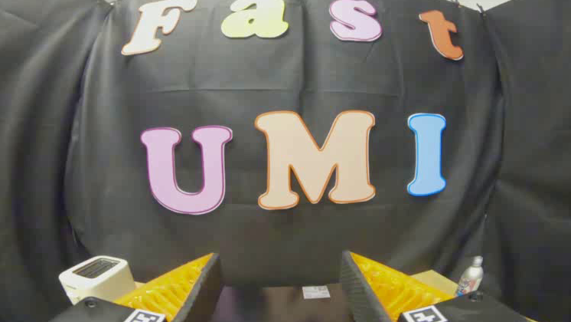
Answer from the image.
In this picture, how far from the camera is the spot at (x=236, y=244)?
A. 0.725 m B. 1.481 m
A. 0.725 m
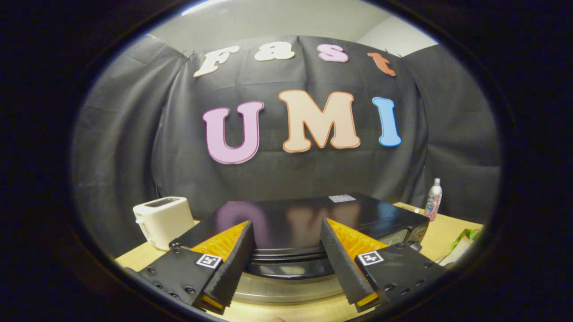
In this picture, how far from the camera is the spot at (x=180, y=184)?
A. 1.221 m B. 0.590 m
B. 0.590 m
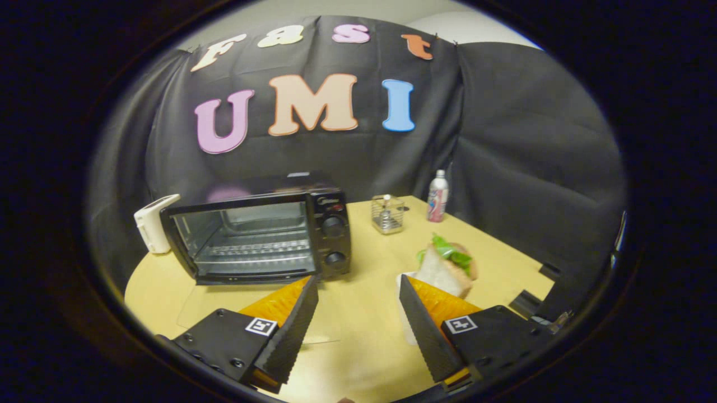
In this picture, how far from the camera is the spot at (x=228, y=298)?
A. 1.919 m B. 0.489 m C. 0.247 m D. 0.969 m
C. 0.247 m
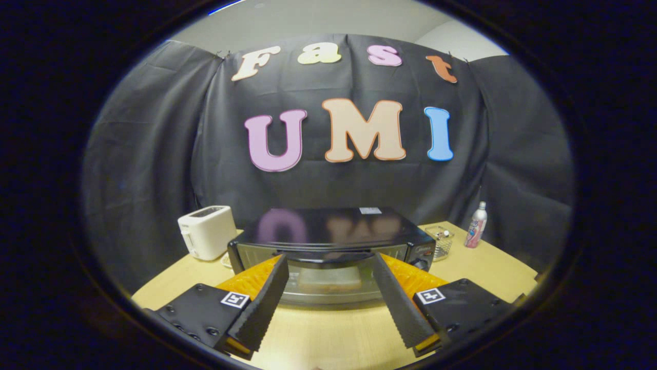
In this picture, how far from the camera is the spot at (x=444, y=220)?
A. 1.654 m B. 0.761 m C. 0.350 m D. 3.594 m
B. 0.761 m
